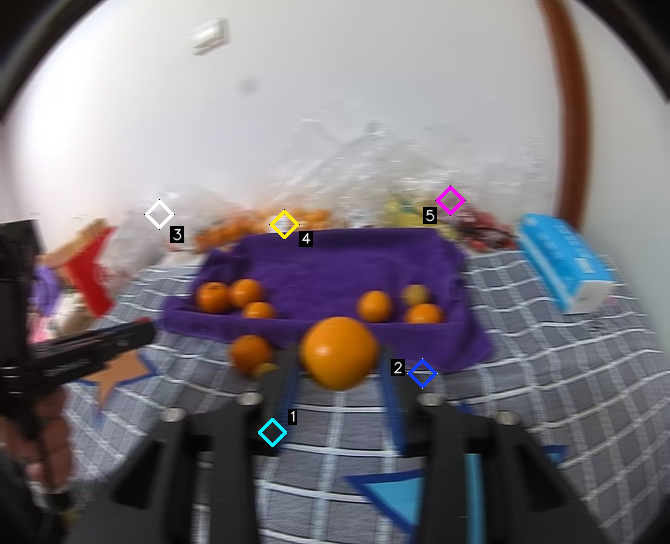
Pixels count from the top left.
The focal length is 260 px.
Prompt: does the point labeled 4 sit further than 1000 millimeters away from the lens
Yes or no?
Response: No

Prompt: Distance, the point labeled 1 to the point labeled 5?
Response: Approx. 406 millimeters

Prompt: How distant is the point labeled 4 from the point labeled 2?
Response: Approx. 373 millimeters

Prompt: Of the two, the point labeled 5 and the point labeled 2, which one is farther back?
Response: The point labeled 5

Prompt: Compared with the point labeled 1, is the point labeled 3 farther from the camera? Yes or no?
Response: Yes

